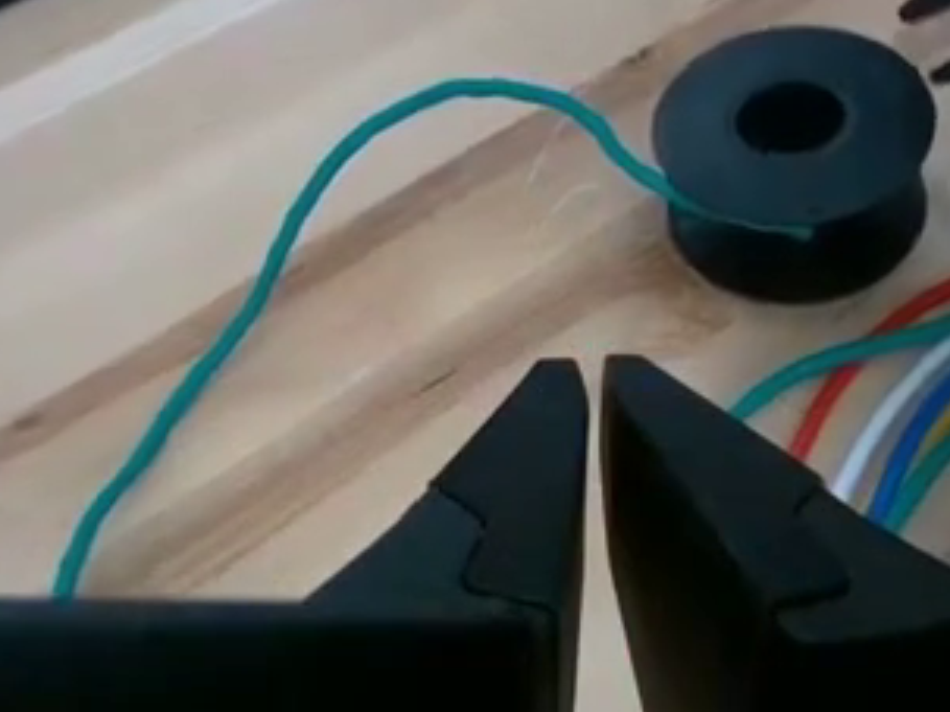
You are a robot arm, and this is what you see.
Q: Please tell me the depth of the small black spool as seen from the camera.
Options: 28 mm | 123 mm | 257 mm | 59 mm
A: 257 mm
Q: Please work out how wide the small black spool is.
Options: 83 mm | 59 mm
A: 59 mm
